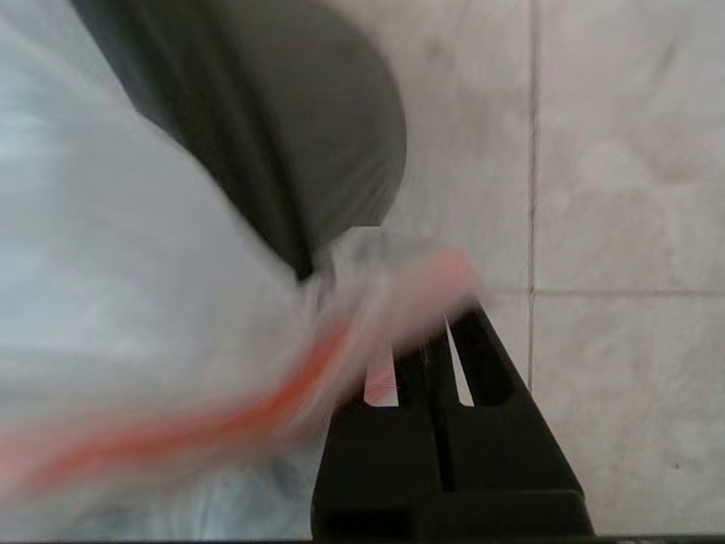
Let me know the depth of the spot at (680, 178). Somewhere near 28.5cm.
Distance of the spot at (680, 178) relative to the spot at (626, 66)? They're about 7.1cm apart.
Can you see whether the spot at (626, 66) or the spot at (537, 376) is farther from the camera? The spot at (537, 376) is the farther one.
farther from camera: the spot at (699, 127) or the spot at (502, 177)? The spot at (502, 177) is the farther one.
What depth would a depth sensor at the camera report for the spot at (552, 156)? Depth: 30.7cm.
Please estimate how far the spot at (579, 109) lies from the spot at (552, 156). Around 3.1cm.
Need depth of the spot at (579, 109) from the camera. About 28.7cm from the camera.
